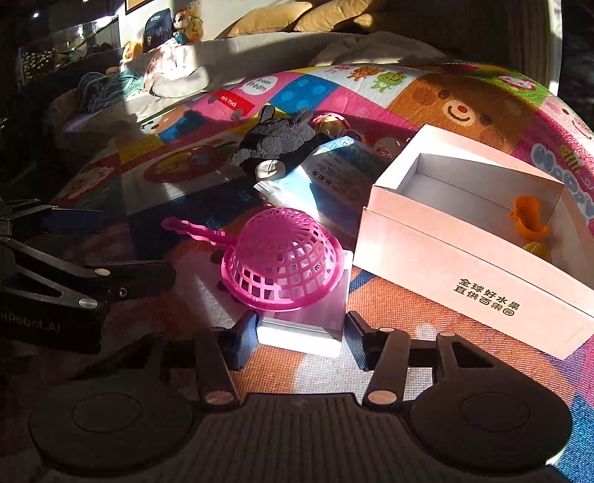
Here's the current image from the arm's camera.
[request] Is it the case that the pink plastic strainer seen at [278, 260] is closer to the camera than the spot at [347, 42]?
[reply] yes
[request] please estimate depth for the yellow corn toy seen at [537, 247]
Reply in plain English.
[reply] Seen from the camera, the yellow corn toy seen at [537, 247] lies at a depth of 8.1 inches.
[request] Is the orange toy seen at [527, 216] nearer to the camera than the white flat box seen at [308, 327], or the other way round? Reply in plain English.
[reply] Between the white flat box seen at [308, 327] and the orange toy seen at [527, 216], the one more in the foreground is the white flat box.
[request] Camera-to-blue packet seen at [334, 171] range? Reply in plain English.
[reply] Seen from the camera, the blue packet seen at [334, 171] lies at a depth of 8.5 inches.
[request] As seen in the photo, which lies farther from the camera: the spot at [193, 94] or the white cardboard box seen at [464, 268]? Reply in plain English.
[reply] Comparing how far the spot at [193, 94] and the white cardboard box seen at [464, 268] are from the camera, the farther is the spot at [193, 94].
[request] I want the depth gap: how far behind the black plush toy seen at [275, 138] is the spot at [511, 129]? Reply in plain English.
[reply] The extra depth of the spot at [511, 129] over the black plush toy seen at [275, 138] is 2.3 inches.
